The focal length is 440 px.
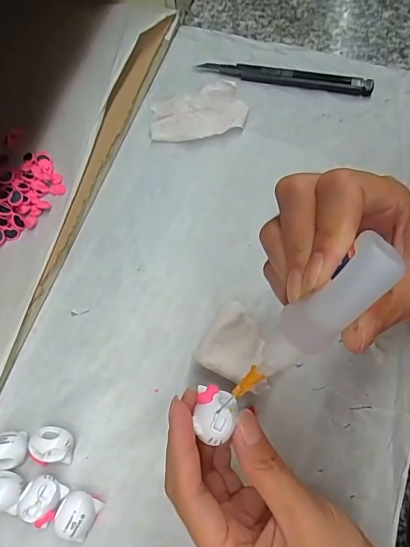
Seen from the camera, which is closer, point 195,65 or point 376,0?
point 195,65

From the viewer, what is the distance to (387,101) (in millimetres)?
394

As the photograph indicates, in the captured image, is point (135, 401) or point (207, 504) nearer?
point (207, 504)

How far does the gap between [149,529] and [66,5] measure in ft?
1.436

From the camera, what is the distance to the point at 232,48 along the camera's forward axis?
0.430 m

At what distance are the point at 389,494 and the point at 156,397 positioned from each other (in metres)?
0.154

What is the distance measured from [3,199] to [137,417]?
0.615 feet

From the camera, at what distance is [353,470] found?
0.262 meters

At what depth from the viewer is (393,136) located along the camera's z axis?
1.248ft

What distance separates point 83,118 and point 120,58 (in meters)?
0.067

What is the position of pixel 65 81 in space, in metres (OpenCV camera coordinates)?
(-0.140, -0.193, 0.449)

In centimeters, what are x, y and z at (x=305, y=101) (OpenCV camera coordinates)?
(9.0, -15.4, 39.6)

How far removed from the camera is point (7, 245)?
1.070ft

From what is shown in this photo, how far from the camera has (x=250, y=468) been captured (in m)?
0.192

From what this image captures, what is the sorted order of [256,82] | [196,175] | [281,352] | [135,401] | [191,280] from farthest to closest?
[256,82] → [196,175] → [191,280] → [135,401] → [281,352]

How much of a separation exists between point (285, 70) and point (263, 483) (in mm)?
357

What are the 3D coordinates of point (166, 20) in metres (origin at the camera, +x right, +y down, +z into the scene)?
(-0.035, -0.235, 0.416)

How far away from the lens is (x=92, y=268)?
13.03 inches

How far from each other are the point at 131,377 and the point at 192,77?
281 millimetres

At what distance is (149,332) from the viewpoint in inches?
11.99

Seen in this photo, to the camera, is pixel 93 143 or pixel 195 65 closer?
pixel 93 143

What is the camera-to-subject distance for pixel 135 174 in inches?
14.49

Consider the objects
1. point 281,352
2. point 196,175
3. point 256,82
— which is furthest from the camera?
point 256,82
